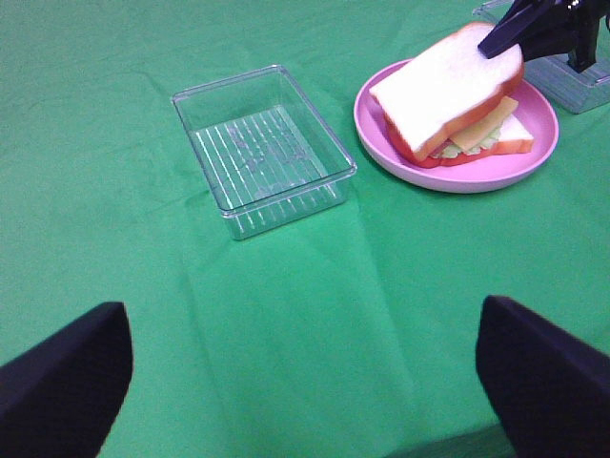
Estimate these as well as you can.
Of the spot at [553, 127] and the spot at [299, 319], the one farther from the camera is the spot at [553, 127].
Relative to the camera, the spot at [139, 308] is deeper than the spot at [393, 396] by 5.3 centimeters.
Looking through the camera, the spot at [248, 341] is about 37.8 centimeters away.
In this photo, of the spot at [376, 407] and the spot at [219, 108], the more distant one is the spot at [219, 108].
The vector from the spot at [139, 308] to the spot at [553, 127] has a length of 43.7 centimeters.
